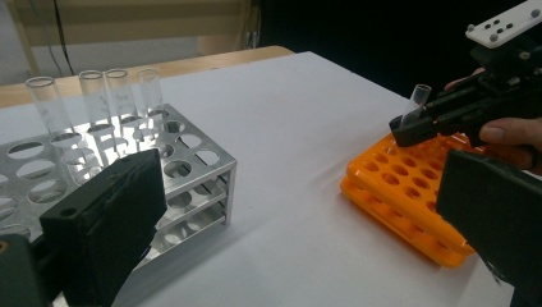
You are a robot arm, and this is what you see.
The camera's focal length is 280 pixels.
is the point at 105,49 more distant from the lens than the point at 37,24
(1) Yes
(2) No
1
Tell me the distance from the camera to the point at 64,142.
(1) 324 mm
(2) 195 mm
2
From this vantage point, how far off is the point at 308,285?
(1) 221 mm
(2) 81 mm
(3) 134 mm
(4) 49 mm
1
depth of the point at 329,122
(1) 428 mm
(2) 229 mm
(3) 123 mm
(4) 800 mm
1
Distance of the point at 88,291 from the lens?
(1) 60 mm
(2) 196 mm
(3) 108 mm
1
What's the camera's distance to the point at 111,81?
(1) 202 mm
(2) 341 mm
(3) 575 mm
1
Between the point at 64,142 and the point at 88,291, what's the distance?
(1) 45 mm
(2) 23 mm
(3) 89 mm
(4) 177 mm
4
